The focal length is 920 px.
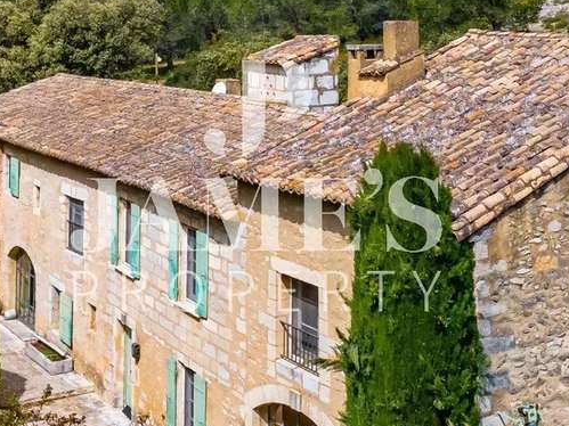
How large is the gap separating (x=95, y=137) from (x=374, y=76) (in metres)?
7.58

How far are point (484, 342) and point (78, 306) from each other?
11.4m

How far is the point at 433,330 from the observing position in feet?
30.3

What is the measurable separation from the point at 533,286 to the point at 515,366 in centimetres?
89

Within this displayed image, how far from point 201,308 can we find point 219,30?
126 feet

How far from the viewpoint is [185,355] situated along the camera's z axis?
1483 centimetres

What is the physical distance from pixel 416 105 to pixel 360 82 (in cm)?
143

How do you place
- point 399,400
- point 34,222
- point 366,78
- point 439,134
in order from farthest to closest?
point 34,222, point 366,78, point 439,134, point 399,400

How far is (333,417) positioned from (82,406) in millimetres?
8055

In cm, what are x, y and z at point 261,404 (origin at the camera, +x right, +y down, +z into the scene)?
(-32, 267, 1284)

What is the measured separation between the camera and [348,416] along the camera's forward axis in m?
9.80

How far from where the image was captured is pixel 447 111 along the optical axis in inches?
488

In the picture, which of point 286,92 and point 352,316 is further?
point 286,92

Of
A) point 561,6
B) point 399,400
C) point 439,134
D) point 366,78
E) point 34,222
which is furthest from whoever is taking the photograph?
point 561,6

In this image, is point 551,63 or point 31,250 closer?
point 551,63

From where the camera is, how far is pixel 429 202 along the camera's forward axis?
8987 mm

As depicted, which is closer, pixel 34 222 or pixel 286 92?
pixel 286 92

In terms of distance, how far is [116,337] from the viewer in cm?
1763

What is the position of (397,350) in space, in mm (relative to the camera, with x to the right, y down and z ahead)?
(1125, 1370, 9244)

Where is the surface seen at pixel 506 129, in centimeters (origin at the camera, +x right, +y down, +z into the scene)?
(271, -103, 1124)

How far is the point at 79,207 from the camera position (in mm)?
18865

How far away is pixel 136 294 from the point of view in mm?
16602

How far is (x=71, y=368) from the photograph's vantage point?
19742 mm
